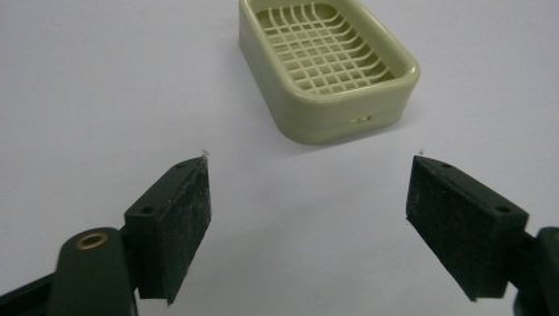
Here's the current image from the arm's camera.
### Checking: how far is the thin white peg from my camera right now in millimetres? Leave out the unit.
thin white peg not found

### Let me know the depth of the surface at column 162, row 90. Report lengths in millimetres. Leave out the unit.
186

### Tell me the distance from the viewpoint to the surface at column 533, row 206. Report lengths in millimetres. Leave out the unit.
153

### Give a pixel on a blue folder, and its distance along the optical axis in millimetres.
no blue folder visible

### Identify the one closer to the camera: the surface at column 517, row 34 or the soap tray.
soap tray

